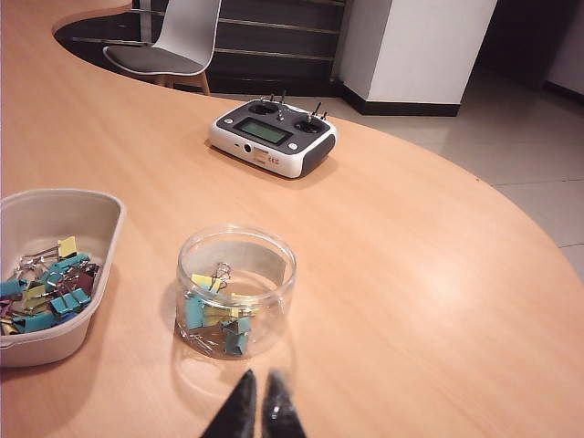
Could you estimate how far point (x=224, y=390) is from the camera? A rough figure will do.
Answer: about 1 foot
Is point (x=32, y=408) or is point (x=547, y=58) the farther one from the camera?
Answer: point (x=547, y=58)
which one closer to camera, point (x=345, y=415) or point (x=148, y=26)?
Answer: point (x=345, y=415)
